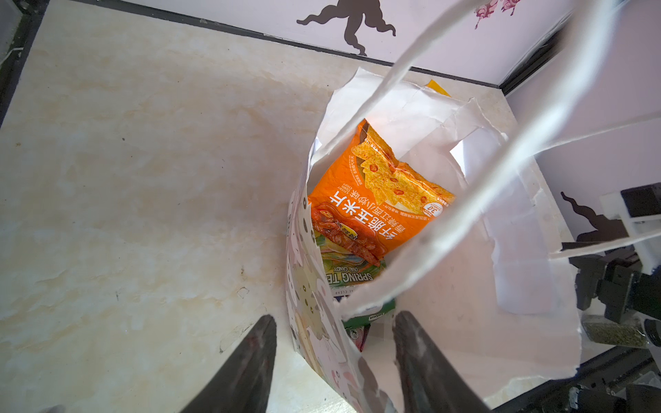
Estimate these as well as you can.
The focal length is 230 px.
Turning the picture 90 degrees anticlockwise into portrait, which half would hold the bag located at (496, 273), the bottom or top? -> top
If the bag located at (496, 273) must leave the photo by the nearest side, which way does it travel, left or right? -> right
